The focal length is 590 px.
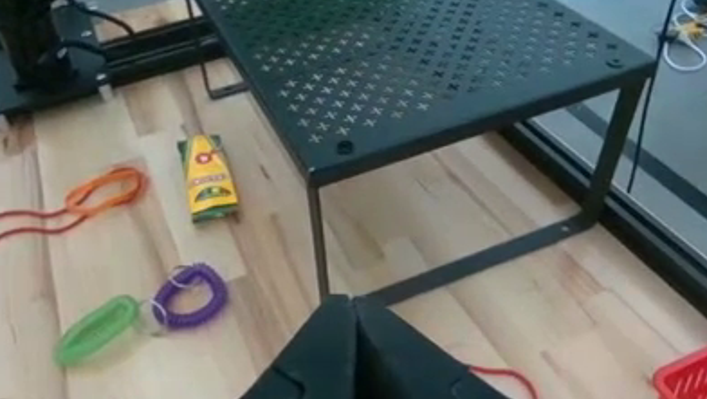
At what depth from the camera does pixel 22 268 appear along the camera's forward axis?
424 mm

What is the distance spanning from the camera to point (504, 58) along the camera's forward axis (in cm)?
35.8

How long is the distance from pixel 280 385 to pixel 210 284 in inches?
14.00

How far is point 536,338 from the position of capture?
14.78 inches

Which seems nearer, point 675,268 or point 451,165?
point 675,268

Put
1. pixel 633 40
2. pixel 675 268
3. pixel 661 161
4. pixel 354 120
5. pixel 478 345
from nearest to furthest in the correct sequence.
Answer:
pixel 354 120, pixel 478 345, pixel 675 268, pixel 661 161, pixel 633 40

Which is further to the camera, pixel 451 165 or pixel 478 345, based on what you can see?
pixel 451 165

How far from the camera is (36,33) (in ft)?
1.781

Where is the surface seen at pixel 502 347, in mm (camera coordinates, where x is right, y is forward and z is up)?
(92, 371, -93)

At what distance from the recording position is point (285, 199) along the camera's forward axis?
1.555 feet

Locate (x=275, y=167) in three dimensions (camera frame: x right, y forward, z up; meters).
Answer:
(-0.069, 0.505, 0.028)

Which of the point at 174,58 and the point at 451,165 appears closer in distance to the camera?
the point at 451,165

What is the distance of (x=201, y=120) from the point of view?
21.98 inches

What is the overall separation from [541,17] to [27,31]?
45.7cm

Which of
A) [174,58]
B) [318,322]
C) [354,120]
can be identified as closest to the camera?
[318,322]

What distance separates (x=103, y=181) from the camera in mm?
493

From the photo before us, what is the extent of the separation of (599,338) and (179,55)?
48.8cm

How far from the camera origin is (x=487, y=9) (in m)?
0.402

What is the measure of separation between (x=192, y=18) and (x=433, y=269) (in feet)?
1.374

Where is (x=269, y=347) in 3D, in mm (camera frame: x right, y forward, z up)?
(-55, 372, -96)

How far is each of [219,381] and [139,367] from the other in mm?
55

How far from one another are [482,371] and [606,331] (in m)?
0.086

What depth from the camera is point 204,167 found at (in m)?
0.483
